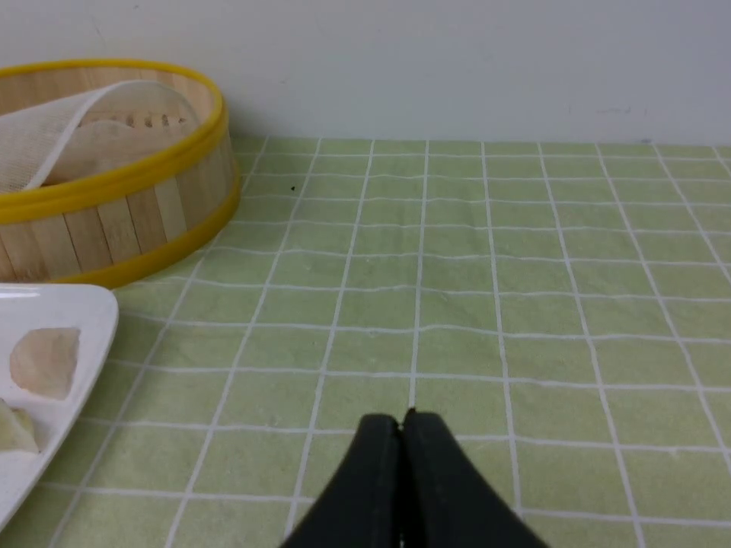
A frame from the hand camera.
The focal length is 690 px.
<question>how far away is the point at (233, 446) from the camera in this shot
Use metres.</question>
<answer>0.317 m</answer>
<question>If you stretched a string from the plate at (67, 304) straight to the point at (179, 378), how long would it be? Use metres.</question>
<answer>0.085 m</answer>
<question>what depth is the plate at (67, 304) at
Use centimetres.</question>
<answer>39.0 cm</answer>
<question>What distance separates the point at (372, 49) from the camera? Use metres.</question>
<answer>0.590 m</answer>
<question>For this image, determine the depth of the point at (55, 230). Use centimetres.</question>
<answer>40.7 cm</answer>
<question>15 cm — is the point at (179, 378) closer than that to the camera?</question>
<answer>No</answer>
